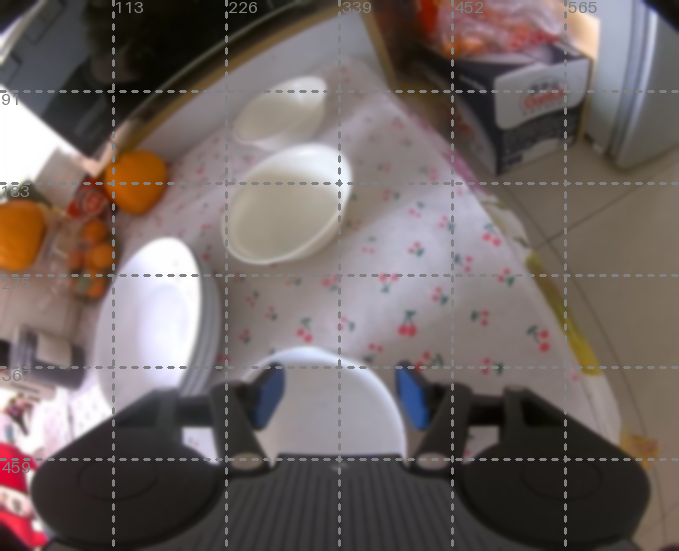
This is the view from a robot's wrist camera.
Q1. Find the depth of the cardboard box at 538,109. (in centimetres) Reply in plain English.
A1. The depth is 42 cm.

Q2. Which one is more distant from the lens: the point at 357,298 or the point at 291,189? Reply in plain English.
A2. I think the point at 291,189.

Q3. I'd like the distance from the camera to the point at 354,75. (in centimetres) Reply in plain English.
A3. 33 cm, roughly.

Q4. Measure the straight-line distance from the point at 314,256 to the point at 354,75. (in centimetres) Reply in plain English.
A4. 26 cm

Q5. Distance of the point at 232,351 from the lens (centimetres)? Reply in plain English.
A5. The point at 232,351 sits about 25 cm away.

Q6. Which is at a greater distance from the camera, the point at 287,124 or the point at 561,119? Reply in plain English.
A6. It's the point at 561,119.

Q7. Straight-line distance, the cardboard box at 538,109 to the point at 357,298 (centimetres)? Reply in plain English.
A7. About 52 cm.

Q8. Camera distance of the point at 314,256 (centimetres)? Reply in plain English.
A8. The point at 314,256 sits about 26 cm away.

